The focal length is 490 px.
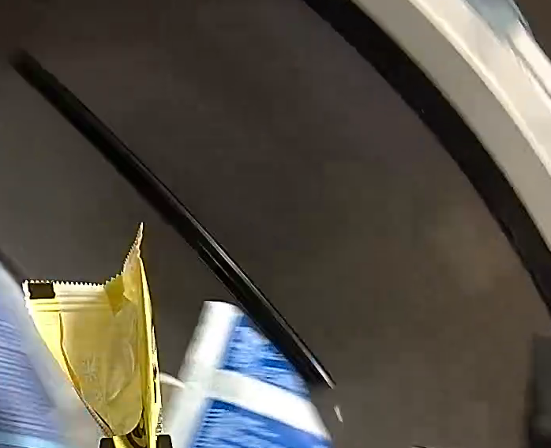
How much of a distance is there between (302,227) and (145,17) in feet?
1.079

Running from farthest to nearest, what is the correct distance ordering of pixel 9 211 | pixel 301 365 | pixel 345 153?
pixel 9 211, pixel 301 365, pixel 345 153

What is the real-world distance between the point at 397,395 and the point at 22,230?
670 millimetres

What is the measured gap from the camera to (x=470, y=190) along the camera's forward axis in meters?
0.513

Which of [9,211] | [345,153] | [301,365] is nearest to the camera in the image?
[345,153]

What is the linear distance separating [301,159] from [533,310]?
33.0 centimetres

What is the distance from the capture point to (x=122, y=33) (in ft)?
1.928

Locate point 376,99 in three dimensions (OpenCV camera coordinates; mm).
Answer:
(117, -139, 519)

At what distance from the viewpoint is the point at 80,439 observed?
185 mm

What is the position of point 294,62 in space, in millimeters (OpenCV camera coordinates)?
(30, -185, 535)

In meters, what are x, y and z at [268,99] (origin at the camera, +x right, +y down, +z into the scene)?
(-0.002, -0.146, 0.560)

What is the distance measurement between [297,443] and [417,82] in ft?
1.366

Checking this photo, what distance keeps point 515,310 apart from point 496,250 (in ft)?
0.252

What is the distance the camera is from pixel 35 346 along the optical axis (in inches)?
7.84

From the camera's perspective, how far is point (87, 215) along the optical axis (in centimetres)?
71.0

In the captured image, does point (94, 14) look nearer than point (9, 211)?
Yes

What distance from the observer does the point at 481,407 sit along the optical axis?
58.2 cm

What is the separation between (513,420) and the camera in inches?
22.50

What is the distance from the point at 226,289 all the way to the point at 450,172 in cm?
34.2

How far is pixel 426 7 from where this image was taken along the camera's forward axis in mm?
470

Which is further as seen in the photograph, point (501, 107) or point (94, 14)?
point (94, 14)

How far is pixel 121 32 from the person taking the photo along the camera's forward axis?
1.924 ft

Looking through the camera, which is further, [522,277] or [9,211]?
[9,211]
